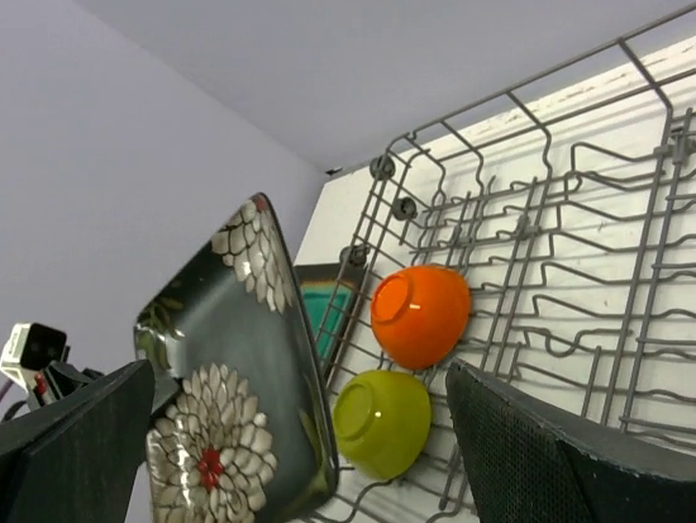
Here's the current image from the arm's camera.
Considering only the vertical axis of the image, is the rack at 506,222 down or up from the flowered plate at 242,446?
up

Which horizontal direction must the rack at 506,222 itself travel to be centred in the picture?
left

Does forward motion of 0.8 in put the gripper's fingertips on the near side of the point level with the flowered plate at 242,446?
Yes.

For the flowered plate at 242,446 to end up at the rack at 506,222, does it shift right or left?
right

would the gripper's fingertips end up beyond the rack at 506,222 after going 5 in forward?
No.

